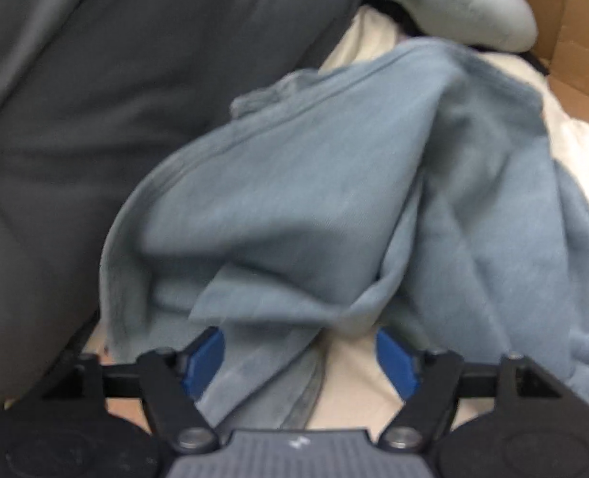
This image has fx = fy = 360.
far object the spot at pixel (x=187, y=368) vs the dark grey pillow at (x=63, y=129):
The dark grey pillow at (x=63, y=129).
far object the spot at pixel (x=78, y=156) vs the spot at pixel (x=355, y=284):
The spot at pixel (x=78, y=156).
far object the spot at pixel (x=320, y=192) vs the spot at pixel (x=426, y=427):
The spot at pixel (x=320, y=192).
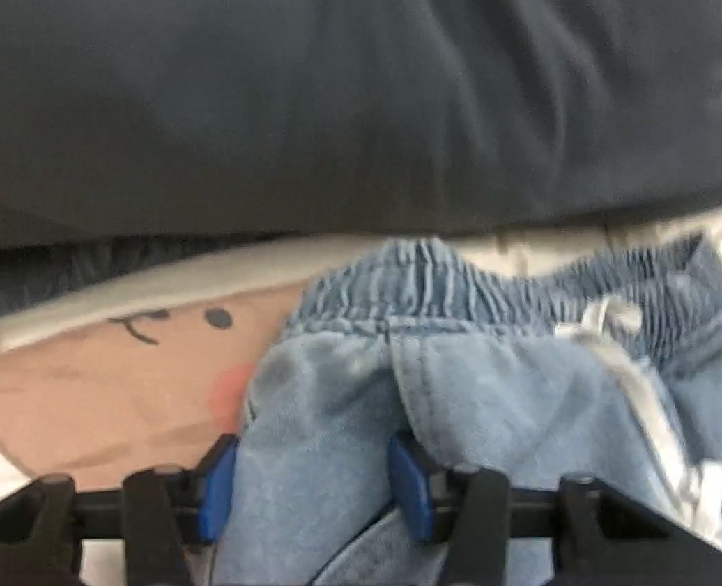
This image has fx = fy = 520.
far object the spot at pixel (x=718, y=205) vs the patterned bed sheet at (x=97, y=391):
The spot at pixel (x=718, y=205).
far object the spot at pixel (x=40, y=70) vs the spot at pixel (x=163, y=389):
The spot at pixel (x=163, y=389).
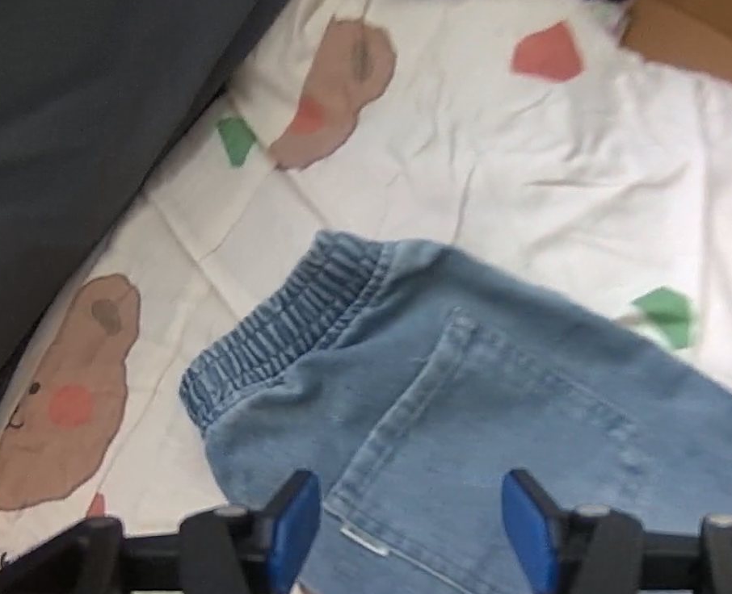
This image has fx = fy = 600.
far object the bear-print bedsheet at (x=576, y=162) vs the back pocket at (x=479, y=461):
The bear-print bedsheet.
far object the spot at pixel (x=51, y=338) vs the spot at pixel (x=517, y=406):
The spot at pixel (x=51, y=338).
